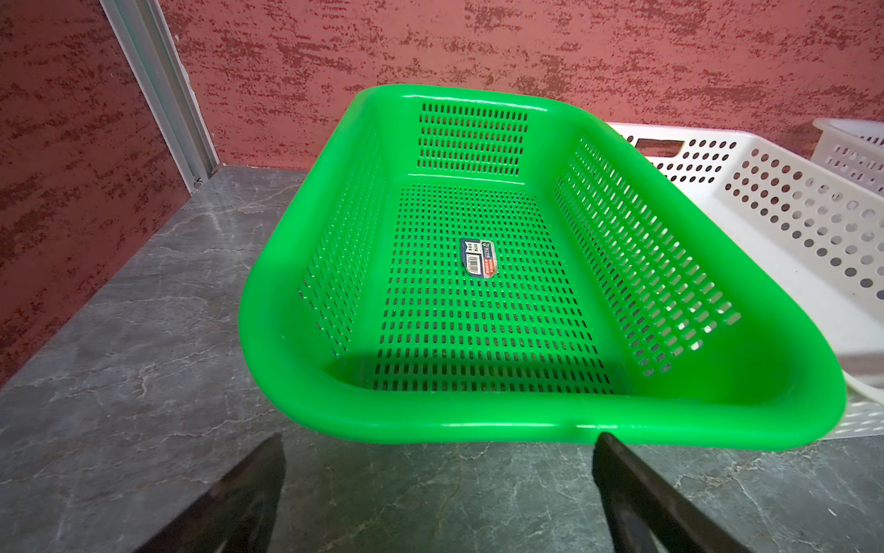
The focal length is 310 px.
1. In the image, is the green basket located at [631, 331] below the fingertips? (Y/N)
N.
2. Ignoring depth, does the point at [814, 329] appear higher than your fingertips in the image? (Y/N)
Y.
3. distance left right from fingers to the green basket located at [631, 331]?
Looks like 14.2cm right.
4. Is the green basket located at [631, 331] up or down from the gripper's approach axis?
It's down.
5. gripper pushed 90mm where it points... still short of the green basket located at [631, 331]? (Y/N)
Y
